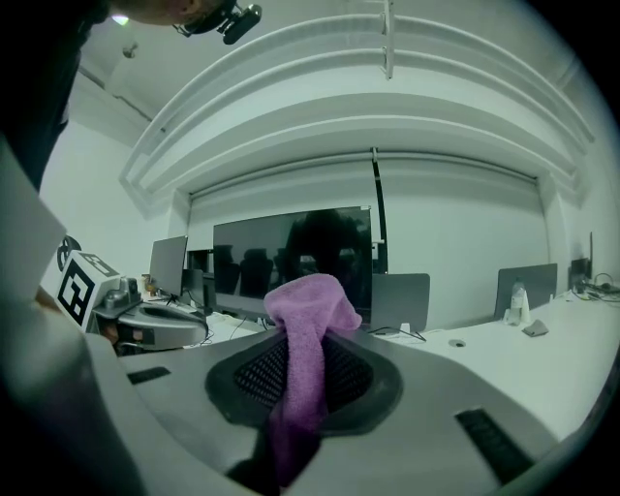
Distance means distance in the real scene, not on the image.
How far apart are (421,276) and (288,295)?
56.6 cm

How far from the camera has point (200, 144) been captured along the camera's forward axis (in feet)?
2.725

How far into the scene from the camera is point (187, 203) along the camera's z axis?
1198 millimetres

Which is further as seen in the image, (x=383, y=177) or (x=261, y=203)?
(x=261, y=203)

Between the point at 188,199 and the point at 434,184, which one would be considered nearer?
the point at 434,184

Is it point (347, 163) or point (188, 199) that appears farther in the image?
point (188, 199)

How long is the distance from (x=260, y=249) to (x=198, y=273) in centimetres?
57.5

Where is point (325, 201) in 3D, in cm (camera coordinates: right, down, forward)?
(9.3, -32.6, 89.2)

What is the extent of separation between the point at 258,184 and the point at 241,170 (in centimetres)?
18.2

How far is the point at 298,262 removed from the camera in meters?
0.450

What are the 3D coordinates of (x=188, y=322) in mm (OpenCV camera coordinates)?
(-144, 82, 134)

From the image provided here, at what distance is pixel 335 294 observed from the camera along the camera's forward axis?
10.9 cm

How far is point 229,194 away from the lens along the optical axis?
1.094 meters

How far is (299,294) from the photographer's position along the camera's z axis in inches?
4.40

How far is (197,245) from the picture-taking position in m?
1.162

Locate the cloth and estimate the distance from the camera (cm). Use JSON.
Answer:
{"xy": [305, 325], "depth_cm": 9.2}

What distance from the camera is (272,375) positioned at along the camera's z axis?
0.074 meters

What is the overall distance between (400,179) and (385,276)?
0.671 m
